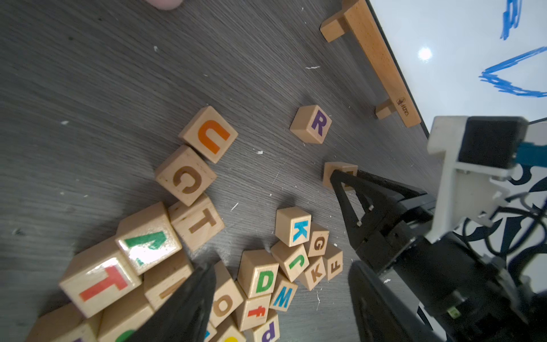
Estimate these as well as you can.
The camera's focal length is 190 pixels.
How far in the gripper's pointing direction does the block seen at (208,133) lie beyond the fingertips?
72 mm

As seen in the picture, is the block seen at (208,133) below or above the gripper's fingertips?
above

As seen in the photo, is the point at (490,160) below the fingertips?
no

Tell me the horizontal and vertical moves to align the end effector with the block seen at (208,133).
left: 51 mm and up: 44 mm

